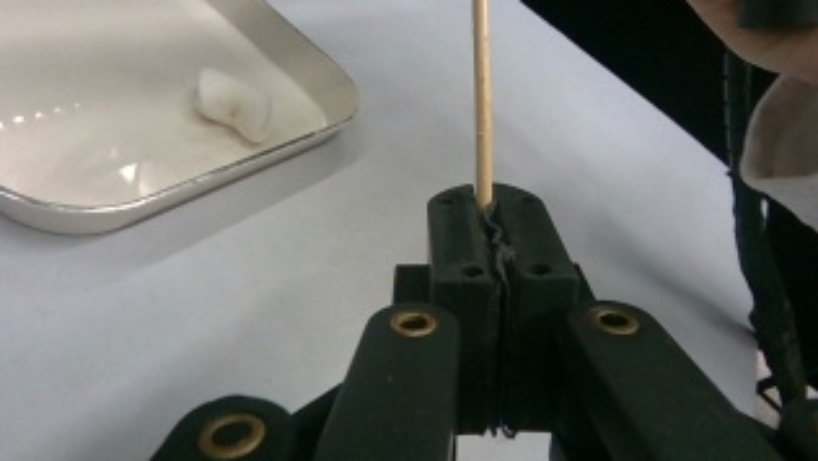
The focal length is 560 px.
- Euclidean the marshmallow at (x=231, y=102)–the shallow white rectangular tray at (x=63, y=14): 3 inches
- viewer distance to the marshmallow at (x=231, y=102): 9 inches
